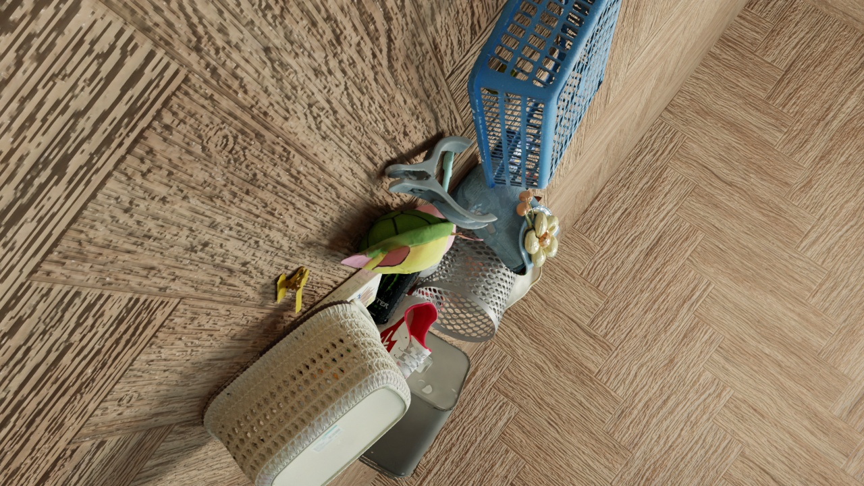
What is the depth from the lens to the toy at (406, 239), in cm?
82.4
